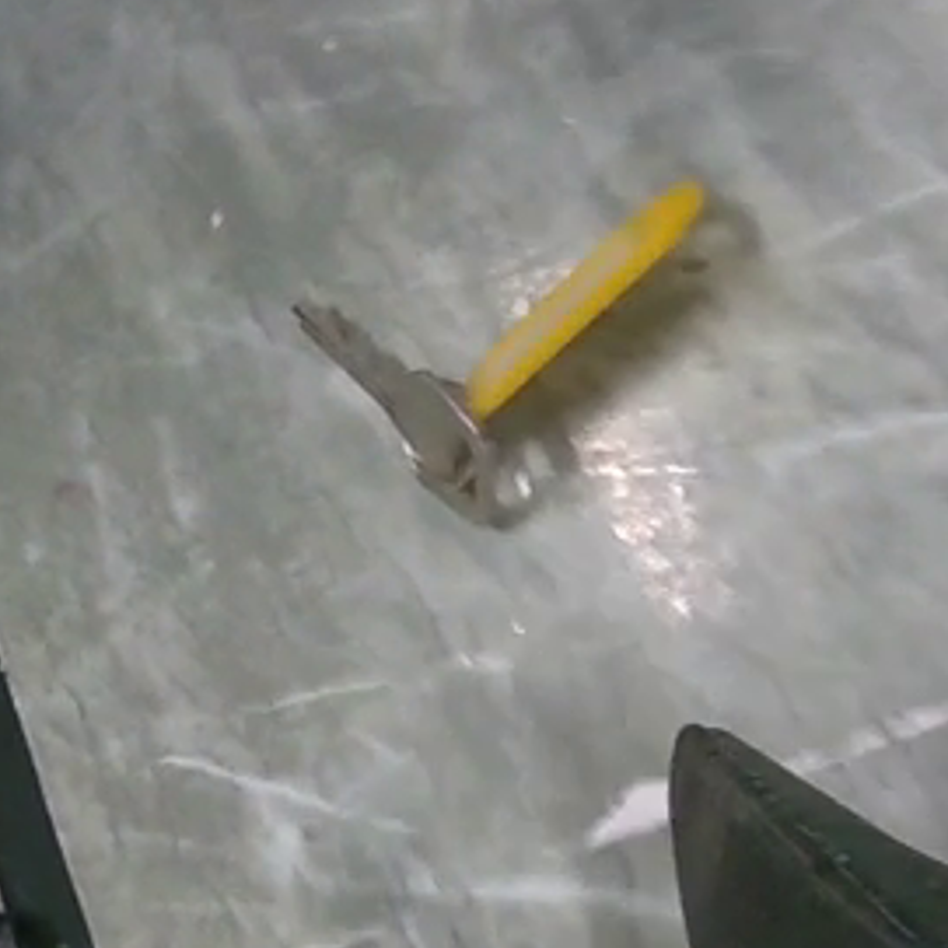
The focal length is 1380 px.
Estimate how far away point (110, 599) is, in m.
0.259
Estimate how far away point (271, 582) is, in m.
0.241
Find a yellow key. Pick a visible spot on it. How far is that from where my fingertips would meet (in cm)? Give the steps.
Where the fingertips would meet: at (322, 758), depth: about 14.9 cm
Yellow key: at (638, 246), depth: about 19.3 cm
Forward = object depth - fingertip depth = 19.3 - 14.9 = 4.4 cm
Right of the fingertips: about 4.3 cm
Down from the fingertips: about -6.6 cm
Total distance = sqrt(forward^2 + right^2 + down^2) = sqrt(4.4^2 + 4.3^2 + (-6.6)^2) = 9.0 cm
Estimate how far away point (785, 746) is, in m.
0.198
